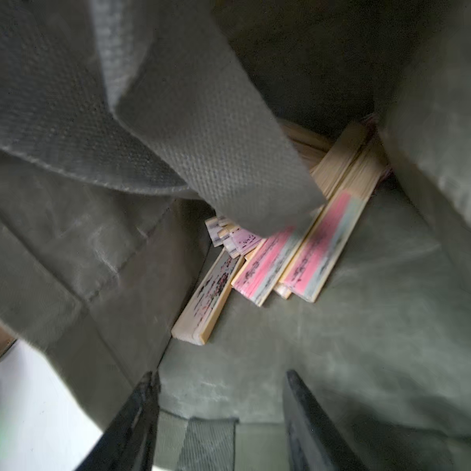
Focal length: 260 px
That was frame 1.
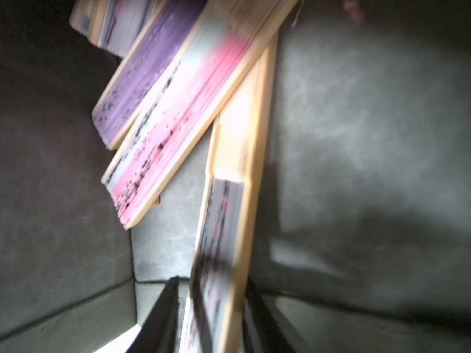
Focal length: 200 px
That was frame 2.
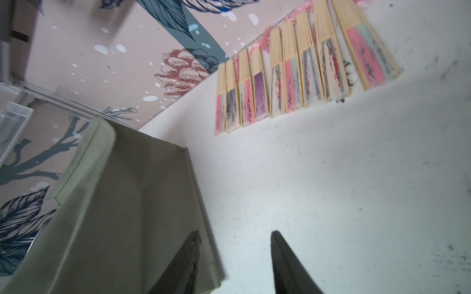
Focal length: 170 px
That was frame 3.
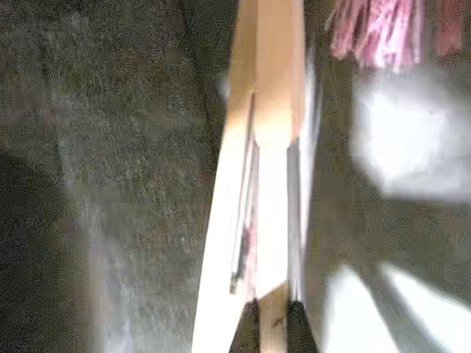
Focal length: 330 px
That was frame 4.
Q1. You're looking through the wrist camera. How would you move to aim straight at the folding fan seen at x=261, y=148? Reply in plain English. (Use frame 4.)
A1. 3 millimetres to the left and 50 millimetres up in the gripper's frame.

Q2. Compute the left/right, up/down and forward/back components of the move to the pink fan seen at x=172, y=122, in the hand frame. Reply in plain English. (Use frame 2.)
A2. 19 millimetres to the left, 65 millimetres up and 37 millimetres forward from the fingertips.

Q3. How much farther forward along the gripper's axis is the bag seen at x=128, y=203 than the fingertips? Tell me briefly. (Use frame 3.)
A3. Something like 138 millimetres.

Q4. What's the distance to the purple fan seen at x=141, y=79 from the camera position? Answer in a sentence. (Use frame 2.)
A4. The camera is 111 millimetres from the purple fan seen at x=141, y=79.

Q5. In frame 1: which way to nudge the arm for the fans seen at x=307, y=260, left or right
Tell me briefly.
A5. Confirmed: right.

